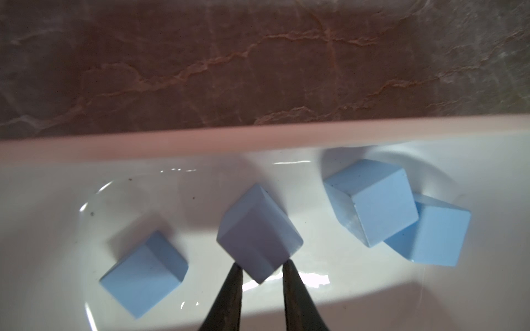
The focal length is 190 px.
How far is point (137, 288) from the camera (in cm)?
9.6
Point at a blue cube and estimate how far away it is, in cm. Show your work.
Pixel: (144, 277)
Edge pixels: (128, 255), (164, 297)
Apparent span = sqrt((164 - 128)**2 + (297 - 255)**2) = 55 px
True span ~ 2.8 cm
Depth = focal length * true span / apparent span = 190 * 2.8 / 55 = 9.7 cm
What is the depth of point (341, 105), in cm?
11.5
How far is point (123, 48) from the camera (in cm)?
9.8
